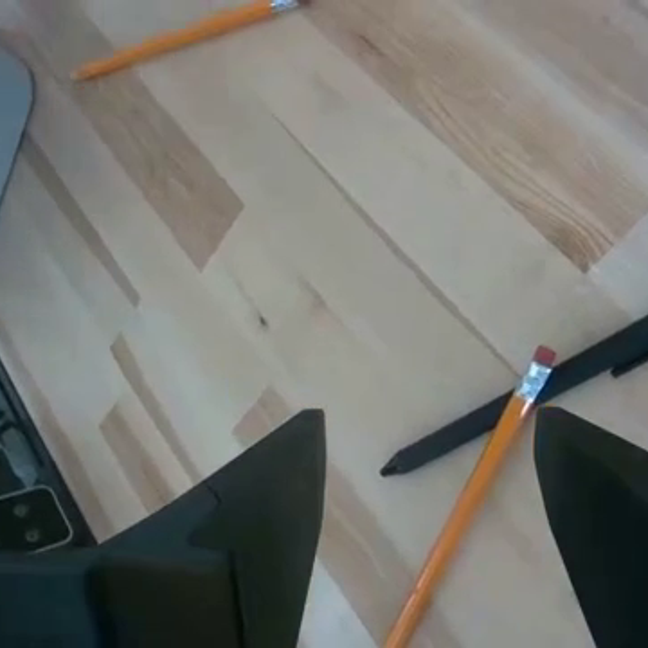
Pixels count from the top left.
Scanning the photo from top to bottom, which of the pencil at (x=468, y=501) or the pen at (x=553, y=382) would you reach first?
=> The pen.
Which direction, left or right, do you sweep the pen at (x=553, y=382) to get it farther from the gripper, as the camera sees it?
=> Right.
